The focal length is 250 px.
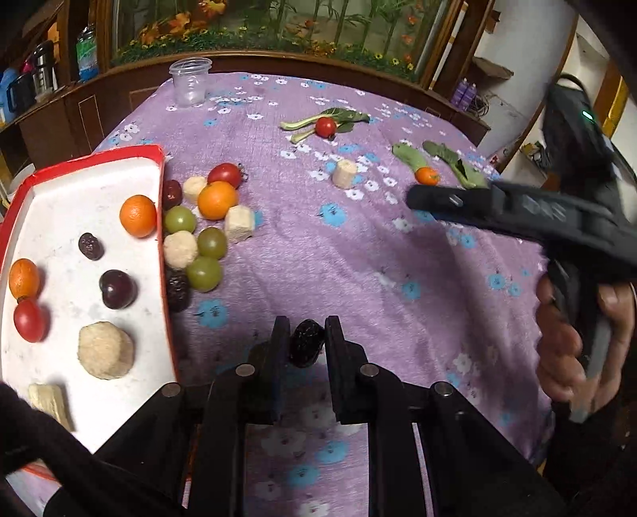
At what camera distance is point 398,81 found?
1045mm

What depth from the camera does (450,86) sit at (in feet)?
3.604

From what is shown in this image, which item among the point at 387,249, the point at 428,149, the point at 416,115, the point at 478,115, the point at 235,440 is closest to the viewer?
the point at 235,440

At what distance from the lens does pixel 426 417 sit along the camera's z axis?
0.199 ft

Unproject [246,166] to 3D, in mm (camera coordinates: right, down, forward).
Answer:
(-68, -106, 259)

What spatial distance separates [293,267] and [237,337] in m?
0.071

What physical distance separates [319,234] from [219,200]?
0.302ft

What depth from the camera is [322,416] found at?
0.136 m

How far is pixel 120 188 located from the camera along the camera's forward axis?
0.638 ft

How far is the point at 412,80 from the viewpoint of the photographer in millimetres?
1080

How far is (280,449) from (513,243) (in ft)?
1.462

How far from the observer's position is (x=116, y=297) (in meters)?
0.128

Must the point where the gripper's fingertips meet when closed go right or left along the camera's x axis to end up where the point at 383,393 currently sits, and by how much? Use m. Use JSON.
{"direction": "right", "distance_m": 0.024}

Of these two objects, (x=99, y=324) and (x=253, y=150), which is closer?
(x=99, y=324)

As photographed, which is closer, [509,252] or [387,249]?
[387,249]

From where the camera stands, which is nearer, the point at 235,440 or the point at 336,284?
the point at 235,440

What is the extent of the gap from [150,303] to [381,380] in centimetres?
15.9

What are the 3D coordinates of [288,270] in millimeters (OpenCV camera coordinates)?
(-15, 8, 194)

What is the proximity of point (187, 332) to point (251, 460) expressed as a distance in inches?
3.81

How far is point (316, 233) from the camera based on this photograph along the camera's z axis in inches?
8.69

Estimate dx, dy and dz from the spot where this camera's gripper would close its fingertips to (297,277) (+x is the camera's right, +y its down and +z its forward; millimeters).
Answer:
(-7, -22, 61)

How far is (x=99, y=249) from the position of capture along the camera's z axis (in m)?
0.149

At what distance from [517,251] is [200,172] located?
0.486 meters

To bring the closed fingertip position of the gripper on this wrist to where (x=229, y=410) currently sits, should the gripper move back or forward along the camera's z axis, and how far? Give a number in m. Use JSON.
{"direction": "back", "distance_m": 0.073}

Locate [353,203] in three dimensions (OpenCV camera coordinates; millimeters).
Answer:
(51, -62, 257)

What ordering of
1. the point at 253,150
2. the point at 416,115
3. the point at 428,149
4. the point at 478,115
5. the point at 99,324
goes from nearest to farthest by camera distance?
the point at 99,324
the point at 253,150
the point at 428,149
the point at 416,115
the point at 478,115

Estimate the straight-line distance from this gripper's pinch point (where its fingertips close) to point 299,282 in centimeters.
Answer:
6.3
